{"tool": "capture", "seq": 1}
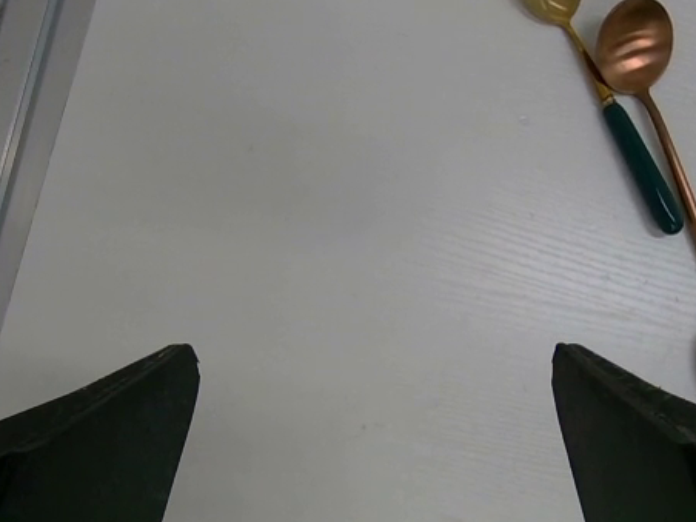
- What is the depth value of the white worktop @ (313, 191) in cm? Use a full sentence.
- The camera is separated from the white worktop @ (313, 191) by 33.6 cm.
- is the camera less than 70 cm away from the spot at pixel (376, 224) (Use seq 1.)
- yep
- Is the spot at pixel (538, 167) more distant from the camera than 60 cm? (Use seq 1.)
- nope
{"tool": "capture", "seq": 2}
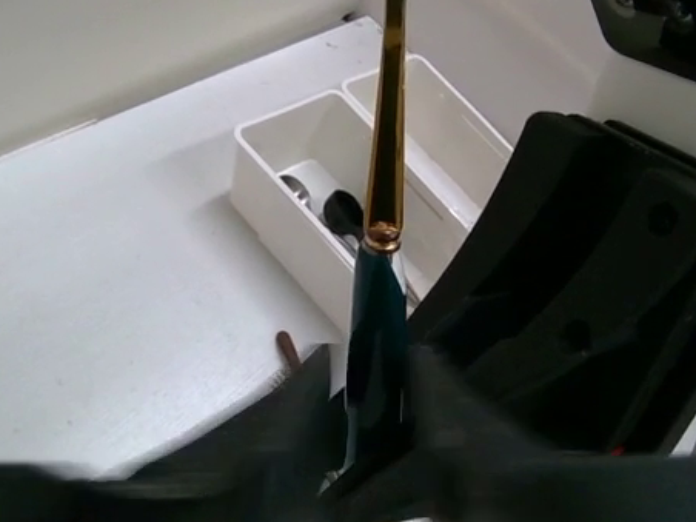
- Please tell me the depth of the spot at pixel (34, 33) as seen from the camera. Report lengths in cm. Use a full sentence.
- In camera coordinates, the spot at pixel (34, 33) has a depth of 49.2 cm.
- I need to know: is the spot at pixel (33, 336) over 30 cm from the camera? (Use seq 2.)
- yep
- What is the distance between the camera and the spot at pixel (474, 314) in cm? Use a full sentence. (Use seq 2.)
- The camera sees the spot at pixel (474, 314) at a depth of 16.1 cm.
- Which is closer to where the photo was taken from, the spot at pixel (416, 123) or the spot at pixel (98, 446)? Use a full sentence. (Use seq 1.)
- Between the spot at pixel (98, 446) and the spot at pixel (416, 123), the nearer to the camera turns out to be the spot at pixel (98, 446).
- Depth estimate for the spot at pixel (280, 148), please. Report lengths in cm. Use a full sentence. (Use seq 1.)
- The depth of the spot at pixel (280, 148) is 33.9 cm.
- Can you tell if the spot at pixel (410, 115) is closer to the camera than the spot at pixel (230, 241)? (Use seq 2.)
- nope
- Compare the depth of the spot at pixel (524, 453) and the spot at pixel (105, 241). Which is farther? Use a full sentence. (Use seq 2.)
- Of the spot at pixel (524, 453) and the spot at pixel (105, 241), the one sitting further away is the spot at pixel (105, 241).
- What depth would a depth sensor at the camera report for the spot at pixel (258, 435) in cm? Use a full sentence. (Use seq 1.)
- The range from the camera to the spot at pixel (258, 435) is 32.2 cm.
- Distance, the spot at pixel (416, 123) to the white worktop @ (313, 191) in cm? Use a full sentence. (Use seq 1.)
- The vector from the spot at pixel (416, 123) to the white worktop @ (313, 191) has a length of 7.0 cm.
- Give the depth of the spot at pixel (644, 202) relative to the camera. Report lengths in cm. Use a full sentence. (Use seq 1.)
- The spot at pixel (644, 202) sits 33.6 cm from the camera.
